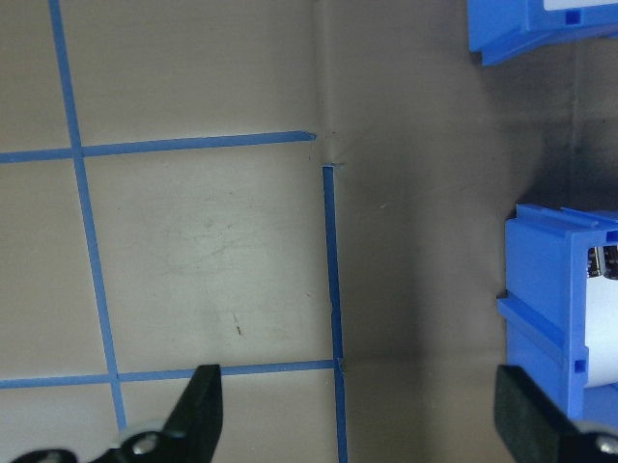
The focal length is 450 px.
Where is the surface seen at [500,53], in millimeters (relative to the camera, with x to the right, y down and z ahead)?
(157, -150, 374)

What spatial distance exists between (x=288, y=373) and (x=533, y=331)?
0.243 metres

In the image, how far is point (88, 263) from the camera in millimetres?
452

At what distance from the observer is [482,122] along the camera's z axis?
0.425 m

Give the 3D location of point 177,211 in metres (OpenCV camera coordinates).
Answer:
(-0.134, -0.020, 0.442)

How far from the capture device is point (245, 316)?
462 millimetres

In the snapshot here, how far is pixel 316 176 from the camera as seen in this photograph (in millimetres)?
435

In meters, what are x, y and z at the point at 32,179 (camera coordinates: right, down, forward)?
(-0.274, -0.051, 0.436)

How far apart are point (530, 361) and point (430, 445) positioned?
0.507 feet

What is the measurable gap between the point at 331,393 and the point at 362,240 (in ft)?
0.557

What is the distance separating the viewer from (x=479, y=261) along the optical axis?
1.481 feet

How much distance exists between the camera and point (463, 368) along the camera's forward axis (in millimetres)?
474

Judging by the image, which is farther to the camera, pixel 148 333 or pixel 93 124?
pixel 148 333

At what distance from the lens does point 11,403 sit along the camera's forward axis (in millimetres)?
482

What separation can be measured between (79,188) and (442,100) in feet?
1.183

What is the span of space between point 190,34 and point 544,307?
0.397m

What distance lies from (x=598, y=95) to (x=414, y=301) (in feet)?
0.860

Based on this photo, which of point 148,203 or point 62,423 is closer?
point 148,203

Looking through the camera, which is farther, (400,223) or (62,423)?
(62,423)

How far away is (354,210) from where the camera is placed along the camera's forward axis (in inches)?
17.38

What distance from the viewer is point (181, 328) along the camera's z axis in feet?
1.526
